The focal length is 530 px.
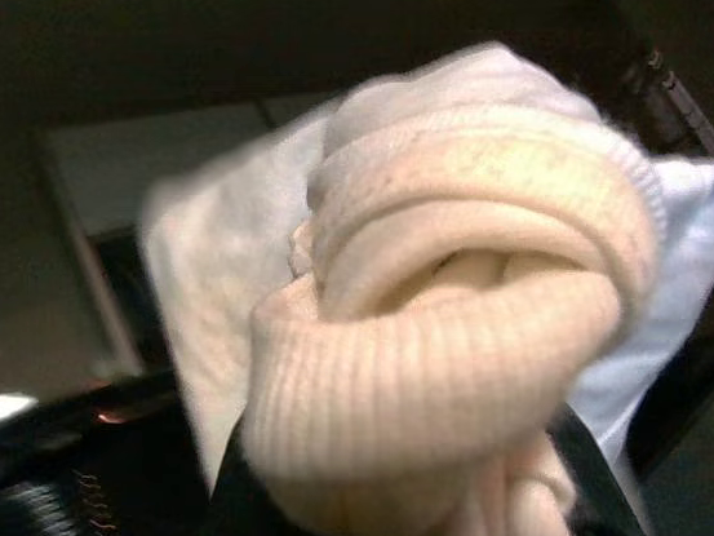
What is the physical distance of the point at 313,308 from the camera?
6.4 centimetres

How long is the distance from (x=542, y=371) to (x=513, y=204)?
0.060ft

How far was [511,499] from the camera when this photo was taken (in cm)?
6.2

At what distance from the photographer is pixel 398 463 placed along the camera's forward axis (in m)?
0.056

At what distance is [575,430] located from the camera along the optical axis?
71mm

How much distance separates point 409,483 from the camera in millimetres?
59

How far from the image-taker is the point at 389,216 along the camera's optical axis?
55 mm

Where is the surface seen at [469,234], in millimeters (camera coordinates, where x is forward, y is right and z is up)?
(56, 12, 4)

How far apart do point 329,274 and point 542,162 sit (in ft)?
0.090

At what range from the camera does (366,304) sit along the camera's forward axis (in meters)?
0.059

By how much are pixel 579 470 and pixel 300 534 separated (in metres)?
0.035

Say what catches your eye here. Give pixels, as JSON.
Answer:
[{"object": "rolled cream sock", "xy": [465, 297]}]

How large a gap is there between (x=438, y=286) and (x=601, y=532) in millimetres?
36

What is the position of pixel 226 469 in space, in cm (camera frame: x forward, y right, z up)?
(6.7, -1.7, -2.6)

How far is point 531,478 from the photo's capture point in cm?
6.3
